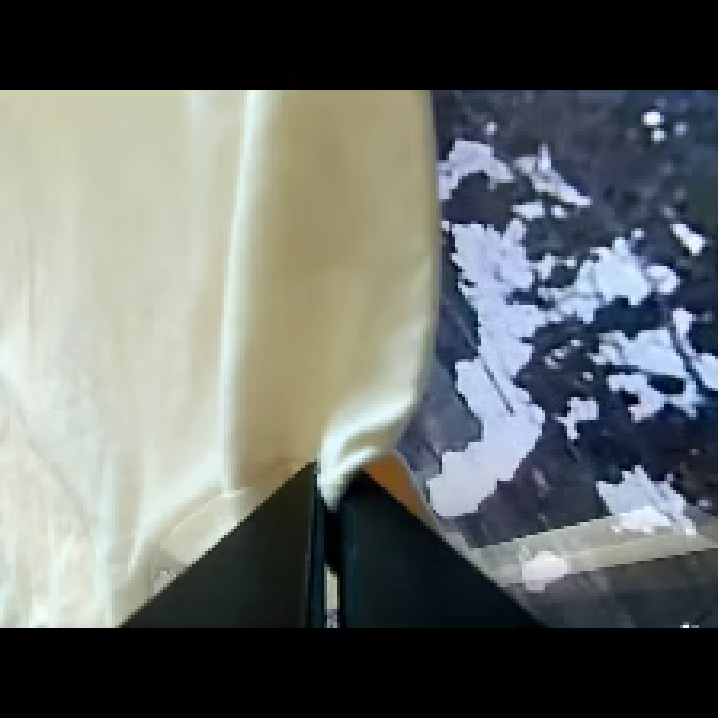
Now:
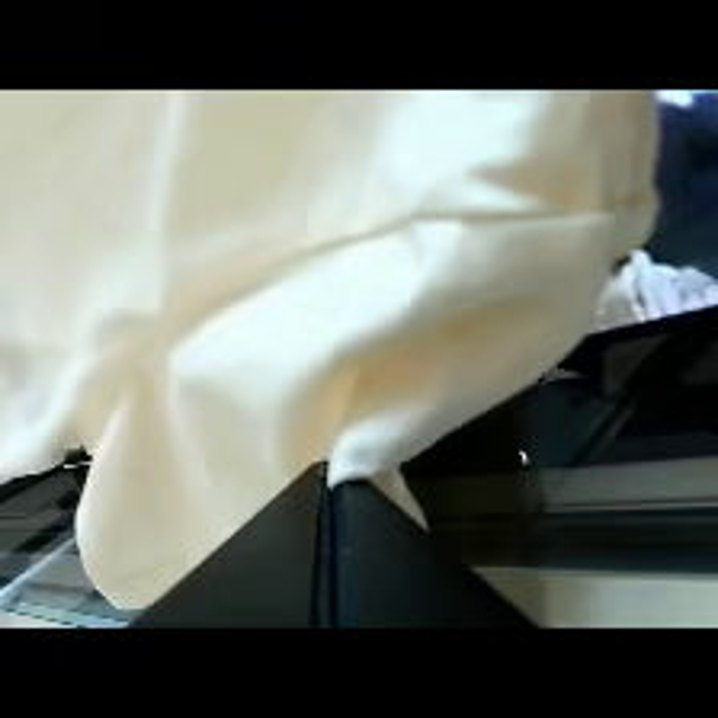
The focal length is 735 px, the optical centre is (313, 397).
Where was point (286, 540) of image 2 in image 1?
on the gripper
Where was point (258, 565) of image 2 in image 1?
on the gripper
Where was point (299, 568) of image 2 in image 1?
on the gripper
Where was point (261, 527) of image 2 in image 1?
on the gripper
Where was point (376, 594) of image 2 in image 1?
on the gripper
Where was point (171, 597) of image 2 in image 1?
on the gripper
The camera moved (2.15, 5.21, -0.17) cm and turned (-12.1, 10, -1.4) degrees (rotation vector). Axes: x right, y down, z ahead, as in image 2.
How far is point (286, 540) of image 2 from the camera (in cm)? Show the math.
Same point in image 1: it moves with the camera, so can't triangulate
Depth ≈ 12.3 cm
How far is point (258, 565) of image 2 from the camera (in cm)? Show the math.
Same point in image 1: it moves with the camera, so can't triangulate
Depth ≈ 11.4 cm
